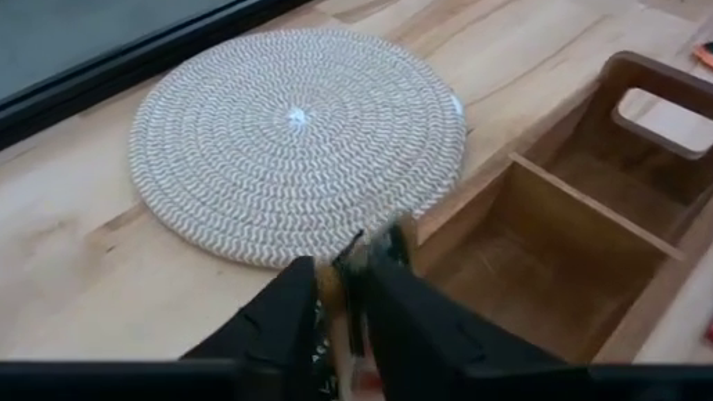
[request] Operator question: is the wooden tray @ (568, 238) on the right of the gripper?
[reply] Yes.
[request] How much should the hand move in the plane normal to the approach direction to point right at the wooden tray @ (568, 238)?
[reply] Right by 10.2 cm; down by 2.5 cm.
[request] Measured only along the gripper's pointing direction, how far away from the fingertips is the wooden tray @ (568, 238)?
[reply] About 7.6 cm.
